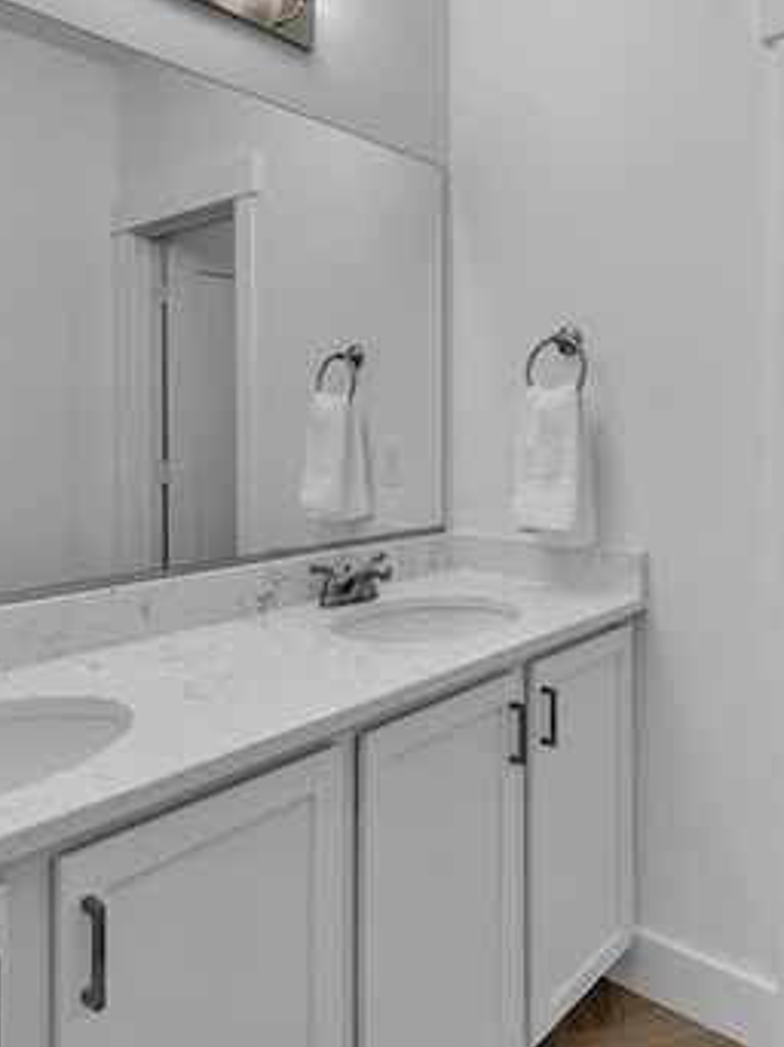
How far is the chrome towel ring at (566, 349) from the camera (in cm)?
196.3
